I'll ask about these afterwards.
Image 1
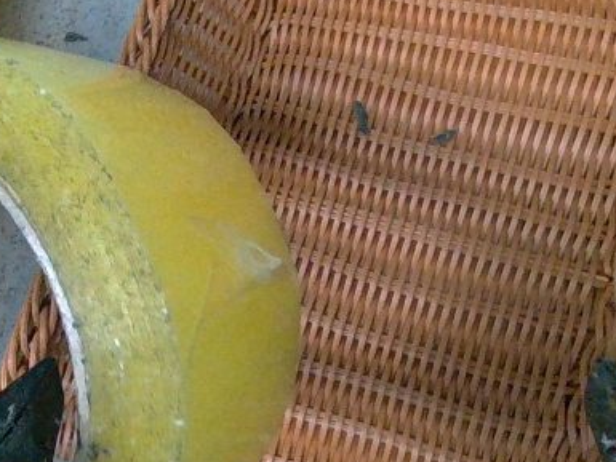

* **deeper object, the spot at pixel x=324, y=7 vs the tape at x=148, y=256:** the spot at pixel x=324, y=7
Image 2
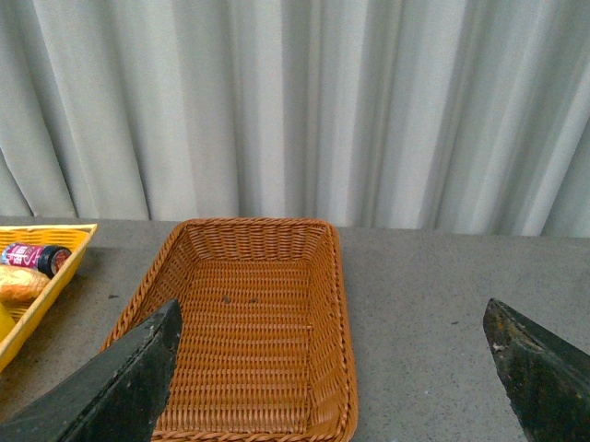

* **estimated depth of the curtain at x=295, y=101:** 23.5 in
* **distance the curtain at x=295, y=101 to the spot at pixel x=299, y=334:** 14.5 in
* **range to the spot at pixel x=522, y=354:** 3.3 in
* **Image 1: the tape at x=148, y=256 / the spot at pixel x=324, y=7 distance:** 9.8 in
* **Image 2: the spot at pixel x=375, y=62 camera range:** 22.4 in
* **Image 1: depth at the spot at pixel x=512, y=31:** 11.4 in
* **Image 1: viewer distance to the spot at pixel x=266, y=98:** 11.8 in
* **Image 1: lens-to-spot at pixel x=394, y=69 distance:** 11.5 in
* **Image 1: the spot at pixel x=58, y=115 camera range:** 3.2 in
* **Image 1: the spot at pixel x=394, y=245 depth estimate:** 10.8 in
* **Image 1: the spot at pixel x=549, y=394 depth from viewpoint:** 10.1 in
